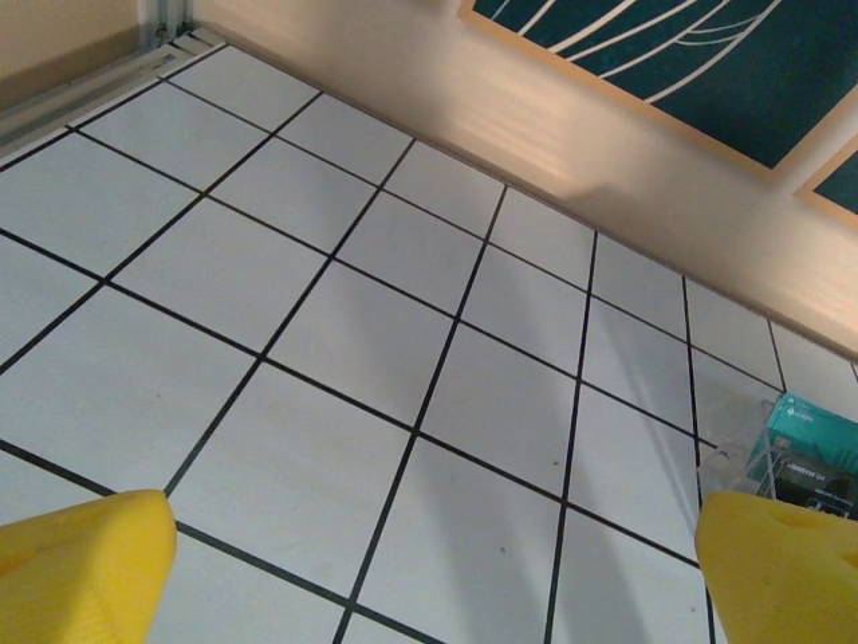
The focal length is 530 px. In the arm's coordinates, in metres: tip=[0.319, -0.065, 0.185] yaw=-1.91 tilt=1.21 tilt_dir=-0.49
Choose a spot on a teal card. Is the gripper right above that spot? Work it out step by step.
Teal card: at (811, 450)
Going straight down, the gripper lands: below the picture
Gap right in the picture ≈ 0.307 m
Gap up in the picture ≈ 0.128 m
Picture right, in the arm's axes = (cos(yaw), sin(yaw)) = (cos(-1.91), sin(-1.91)) = (-0.333, -0.943)
Picture up, in the arm's axes = (-sin(yaw), cos(yaw)) = (0.943, -0.333)
Move = gap right × picture right + gap up × picture up = 0.307 × (-0.333, -0.943) + 0.128 × (0.943, -0.333) = (0.018, -0.332) m
New position = tip + move = (0.319, -0.065) + (0.018, -0.332) = (0.337, -0.397) m
Length of the move = √(0.018² + (-0.332)²) = 0.332 m
Lined up (within 0.02 m)? 0.332 ≥ 0.02, so no
